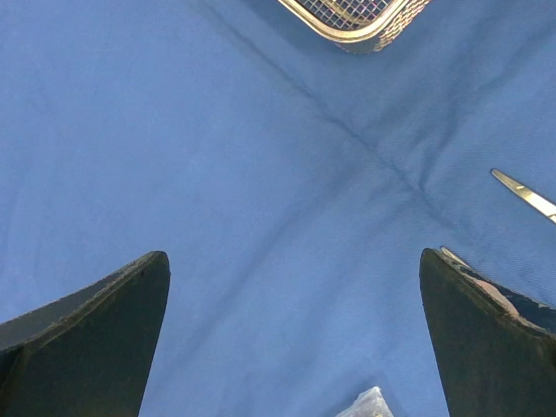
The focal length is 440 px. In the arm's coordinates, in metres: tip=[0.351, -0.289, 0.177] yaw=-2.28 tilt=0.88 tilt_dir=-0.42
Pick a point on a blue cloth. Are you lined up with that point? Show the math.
Blue cloth: at (132, 117)
Spot straight below the gripper: (368, 220)
Offset right in the image ≈ -0.189 m
Offset up in the image ≈ 0.079 m
Image right, in the arm's axes = (cos(yaw), sin(yaw)) = (cos(-2.28), sin(-2.28)) = (-0.651, -0.759)
Image up, in the arm's axes = (-sin(yaw), cos(yaw)) = (0.759, -0.651)
Move = offset right × image right + offset up × image up = -0.189 × (-0.651, -0.759) + 0.079 × (0.759, -0.651) = (0.183, 0.092) m
New position = tip + move = (0.351, -0.289) + (0.183, 0.092) = (0.534, -0.197) m
Length of the move = √(0.183² + 0.092²) = 0.205 m
Lined up (within 0.02 m)? 0.205 ≥ 0.02, so no
